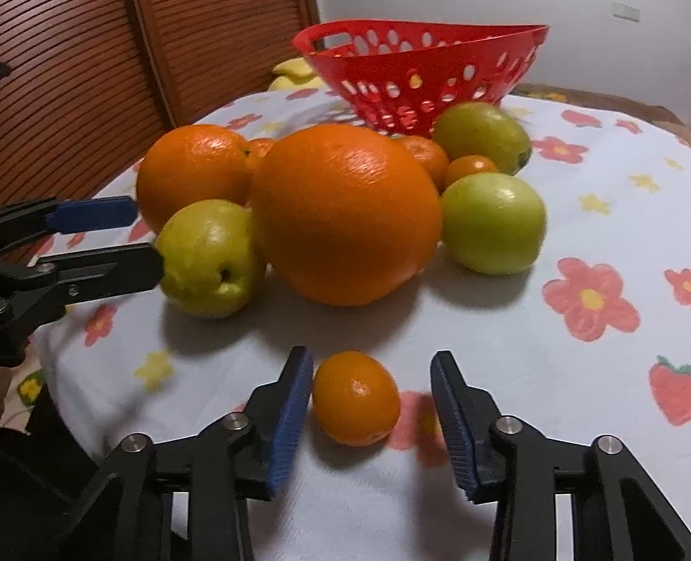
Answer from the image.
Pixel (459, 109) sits 0.19 meters from the camera.
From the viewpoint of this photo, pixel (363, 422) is 0.11 meters away.
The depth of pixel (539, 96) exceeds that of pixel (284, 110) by 0.61 meters.
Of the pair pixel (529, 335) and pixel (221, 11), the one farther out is pixel (221, 11).
